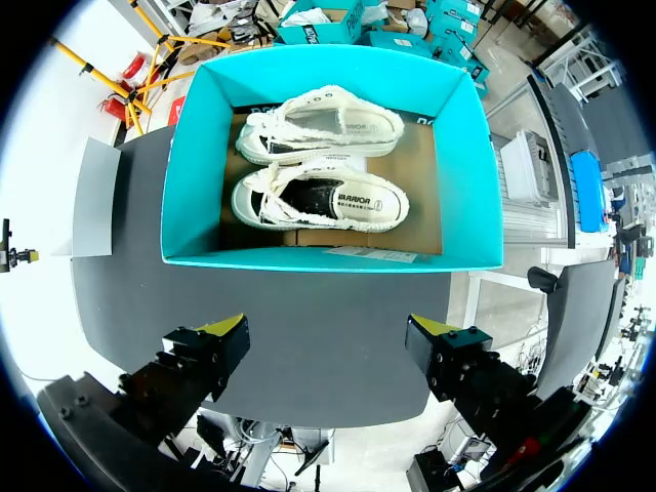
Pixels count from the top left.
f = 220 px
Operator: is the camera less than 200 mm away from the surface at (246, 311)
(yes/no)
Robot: no
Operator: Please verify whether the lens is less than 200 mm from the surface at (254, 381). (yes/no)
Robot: no
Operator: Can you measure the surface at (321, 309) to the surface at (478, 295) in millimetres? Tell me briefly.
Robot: They're about 1223 mm apart.
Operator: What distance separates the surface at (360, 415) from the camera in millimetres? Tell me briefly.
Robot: I'd say 353 mm.
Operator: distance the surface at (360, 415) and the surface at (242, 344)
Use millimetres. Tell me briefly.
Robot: Somewhere around 417 mm.
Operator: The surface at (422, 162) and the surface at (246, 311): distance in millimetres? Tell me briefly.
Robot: The distance is about 408 mm.
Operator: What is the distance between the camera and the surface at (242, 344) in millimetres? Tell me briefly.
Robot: Somewhere near 104 mm.
